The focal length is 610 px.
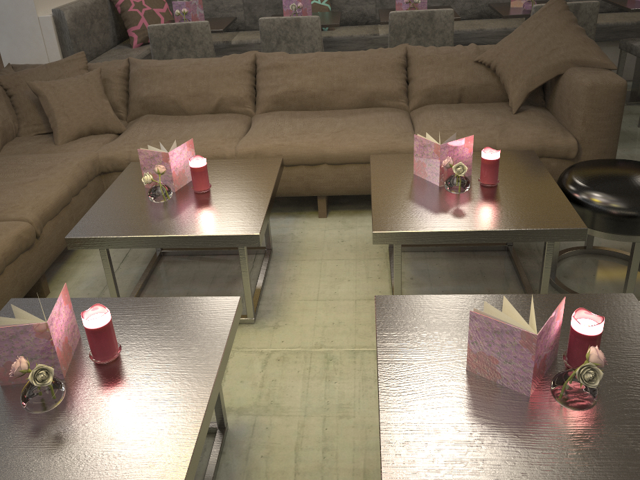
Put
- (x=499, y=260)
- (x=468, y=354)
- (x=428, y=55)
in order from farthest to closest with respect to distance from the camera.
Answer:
(x=428, y=55) > (x=499, y=260) > (x=468, y=354)

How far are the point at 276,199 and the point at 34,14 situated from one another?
2.15m

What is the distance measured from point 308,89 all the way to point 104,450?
219 cm

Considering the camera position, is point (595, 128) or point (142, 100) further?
point (142, 100)

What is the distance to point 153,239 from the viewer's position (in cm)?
200

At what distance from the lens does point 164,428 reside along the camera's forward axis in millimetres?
1272

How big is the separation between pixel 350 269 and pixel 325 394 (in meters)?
0.71

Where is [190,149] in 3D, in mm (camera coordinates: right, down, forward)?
(-499, -350, 2340)

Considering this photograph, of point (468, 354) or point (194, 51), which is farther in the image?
point (194, 51)

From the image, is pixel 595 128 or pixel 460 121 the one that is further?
pixel 460 121

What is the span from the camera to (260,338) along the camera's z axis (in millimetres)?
2168

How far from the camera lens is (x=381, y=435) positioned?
123cm

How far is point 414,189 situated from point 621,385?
1.05 metres

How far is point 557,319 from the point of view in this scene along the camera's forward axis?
132 cm

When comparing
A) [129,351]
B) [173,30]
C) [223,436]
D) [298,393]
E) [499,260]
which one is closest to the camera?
[129,351]

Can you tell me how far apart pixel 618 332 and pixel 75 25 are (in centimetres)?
380

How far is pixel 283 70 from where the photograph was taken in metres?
3.07

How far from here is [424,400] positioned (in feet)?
4.27

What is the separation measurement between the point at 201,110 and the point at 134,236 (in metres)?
1.32

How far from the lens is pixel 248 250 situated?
2.66 metres

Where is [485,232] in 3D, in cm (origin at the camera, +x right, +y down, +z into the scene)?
(52, -2, 192)

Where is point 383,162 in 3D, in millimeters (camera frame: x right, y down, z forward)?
(253, -310, 2432)

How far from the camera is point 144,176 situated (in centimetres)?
217
